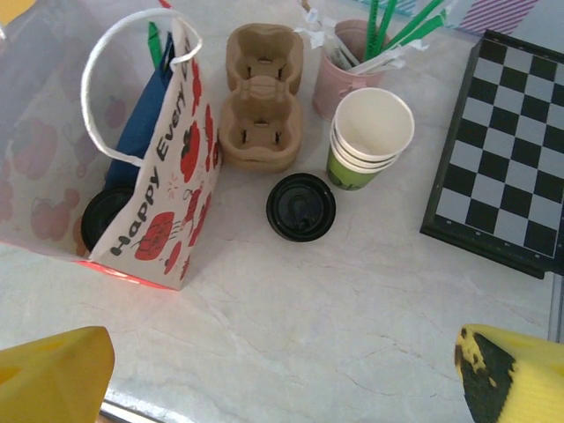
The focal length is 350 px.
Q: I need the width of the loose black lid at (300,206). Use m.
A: 0.092m
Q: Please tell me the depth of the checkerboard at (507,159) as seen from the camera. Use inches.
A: 19.2in
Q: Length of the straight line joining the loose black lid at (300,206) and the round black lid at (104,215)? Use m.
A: 0.240m
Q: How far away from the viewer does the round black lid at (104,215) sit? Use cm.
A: 36.1cm
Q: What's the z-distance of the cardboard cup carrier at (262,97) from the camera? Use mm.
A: 461mm
